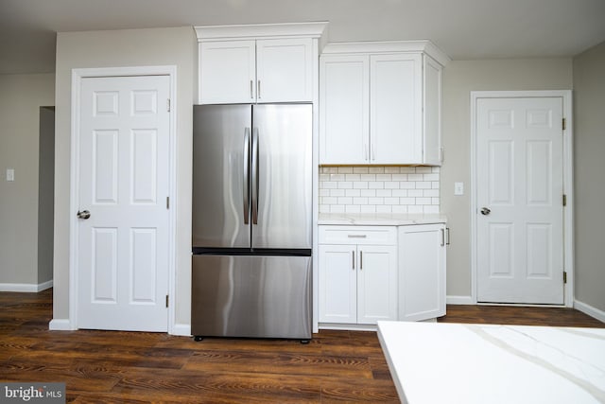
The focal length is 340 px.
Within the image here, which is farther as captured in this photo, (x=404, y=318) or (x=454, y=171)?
(x=454, y=171)

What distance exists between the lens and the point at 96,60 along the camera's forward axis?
2781 mm

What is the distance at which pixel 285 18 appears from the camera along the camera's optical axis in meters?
2.59

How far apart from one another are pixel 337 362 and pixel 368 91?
7.32ft

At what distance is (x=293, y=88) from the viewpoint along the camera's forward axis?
2734 millimetres

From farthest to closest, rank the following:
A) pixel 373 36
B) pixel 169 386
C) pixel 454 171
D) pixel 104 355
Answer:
pixel 454 171
pixel 373 36
pixel 104 355
pixel 169 386

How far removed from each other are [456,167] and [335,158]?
1.29 m

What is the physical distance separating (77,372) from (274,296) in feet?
4.31

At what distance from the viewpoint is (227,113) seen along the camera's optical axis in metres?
2.60

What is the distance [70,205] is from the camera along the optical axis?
9.14ft

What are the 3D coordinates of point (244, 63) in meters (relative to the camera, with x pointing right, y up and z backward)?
(-0.47, 1.12, -2.76)

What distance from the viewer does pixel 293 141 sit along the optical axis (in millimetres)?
2582

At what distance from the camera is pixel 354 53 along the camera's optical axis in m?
3.05

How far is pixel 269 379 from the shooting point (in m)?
2.03

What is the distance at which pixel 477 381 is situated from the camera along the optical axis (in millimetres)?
518

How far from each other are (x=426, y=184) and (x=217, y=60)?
2.26 m

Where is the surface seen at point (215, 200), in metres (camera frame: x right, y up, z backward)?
(-0.67, 0.01, -2.61)

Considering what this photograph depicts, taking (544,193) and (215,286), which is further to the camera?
(544,193)

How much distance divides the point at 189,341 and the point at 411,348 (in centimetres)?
236

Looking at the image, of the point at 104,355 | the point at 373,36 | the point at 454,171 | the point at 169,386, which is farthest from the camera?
the point at 454,171

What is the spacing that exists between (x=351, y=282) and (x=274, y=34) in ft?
6.78

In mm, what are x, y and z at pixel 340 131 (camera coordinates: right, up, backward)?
(348, 645, -3105)

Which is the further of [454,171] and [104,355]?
[454,171]
